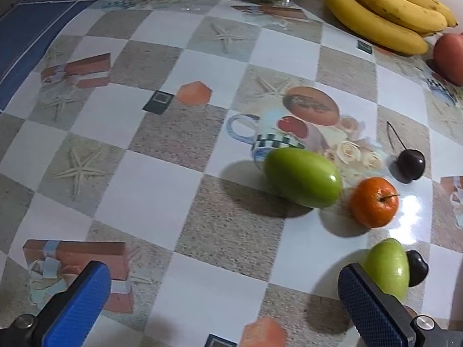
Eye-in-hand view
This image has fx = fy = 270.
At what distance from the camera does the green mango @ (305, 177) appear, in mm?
169 mm
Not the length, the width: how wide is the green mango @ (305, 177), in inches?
1.4 in
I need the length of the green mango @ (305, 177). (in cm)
5.6 cm
